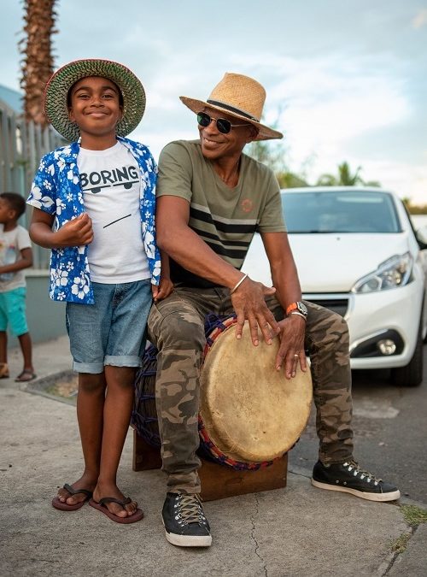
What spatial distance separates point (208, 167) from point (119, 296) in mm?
797

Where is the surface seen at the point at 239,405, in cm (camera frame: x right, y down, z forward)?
(11, 51, 296)

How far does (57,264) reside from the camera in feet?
9.65

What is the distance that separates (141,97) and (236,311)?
1.10 m

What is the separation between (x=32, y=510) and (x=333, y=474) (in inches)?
54.6

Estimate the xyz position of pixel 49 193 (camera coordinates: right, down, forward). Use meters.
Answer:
(-0.70, -0.41, 2.93)

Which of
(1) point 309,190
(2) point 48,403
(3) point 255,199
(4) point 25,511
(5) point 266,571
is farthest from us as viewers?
(1) point 309,190

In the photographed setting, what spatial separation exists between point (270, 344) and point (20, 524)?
1281mm

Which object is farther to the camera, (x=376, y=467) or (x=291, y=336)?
(x=376, y=467)

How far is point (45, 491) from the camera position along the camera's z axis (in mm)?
3154

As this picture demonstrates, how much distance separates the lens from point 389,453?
13.4 ft

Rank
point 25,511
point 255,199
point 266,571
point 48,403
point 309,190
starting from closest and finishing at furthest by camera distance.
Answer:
1. point 266,571
2. point 25,511
3. point 255,199
4. point 48,403
5. point 309,190

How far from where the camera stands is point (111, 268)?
2.97 meters

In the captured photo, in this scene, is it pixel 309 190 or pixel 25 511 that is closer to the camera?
pixel 25 511

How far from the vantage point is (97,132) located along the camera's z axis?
299 centimetres

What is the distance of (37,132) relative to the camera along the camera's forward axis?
787cm

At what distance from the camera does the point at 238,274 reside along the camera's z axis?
115 inches

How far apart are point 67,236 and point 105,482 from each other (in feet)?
3.53

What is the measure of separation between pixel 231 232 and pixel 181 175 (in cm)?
39

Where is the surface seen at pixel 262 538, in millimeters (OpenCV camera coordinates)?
(195, 996, 2725)

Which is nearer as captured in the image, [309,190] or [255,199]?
[255,199]

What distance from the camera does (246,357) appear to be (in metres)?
3.00

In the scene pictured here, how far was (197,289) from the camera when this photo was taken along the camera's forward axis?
3307mm
